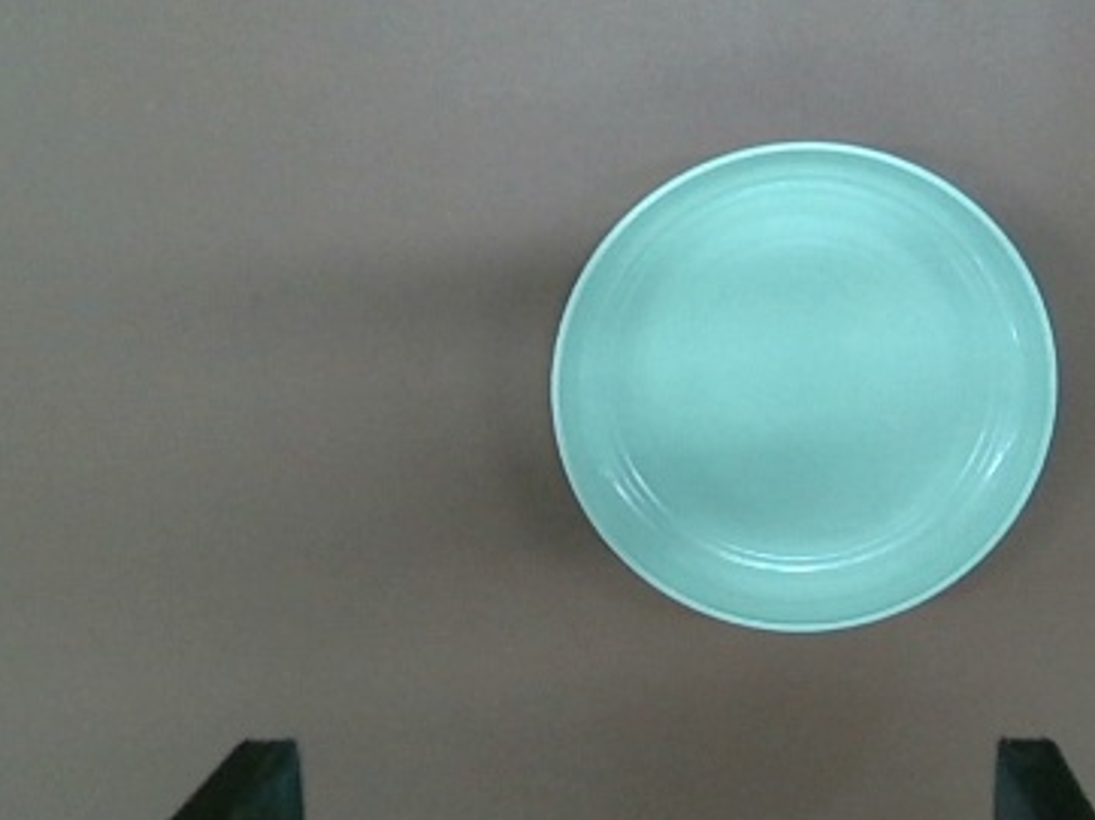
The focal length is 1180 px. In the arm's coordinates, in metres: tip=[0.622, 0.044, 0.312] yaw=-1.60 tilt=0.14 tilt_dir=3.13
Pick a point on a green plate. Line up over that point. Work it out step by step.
Green plate: pixel (809, 382)
Going straight down, the gripper lands at: (698, 301)
Error right in the picture ≈ 0.044 m
Error up in the picture ≈ -0.035 m
Picture right, in the arm's axes = (cos(yaw), sin(yaw)) = (cos(-1.60), sin(-1.60)) = (-0.029, -1.000)
Picture up, in the arm's axes = (-sin(yaw), cos(yaw)) = (1.000, -0.029)
Move = error right × picture right + error up × picture up = 0.044 × (-0.029, -1.000) + (-0.035) × (1.000, -0.029) = (-0.036, -0.043) m
Goal = tip + move = (0.622, 0.044) + (-0.036, -0.043) = (0.586, 0.001) m
Distance to move = √((-0.036)² + (-0.043)²) = 0.056 m
Lined up before moving (within 0.02 m)? 0.056 ≥ 0.02, so no
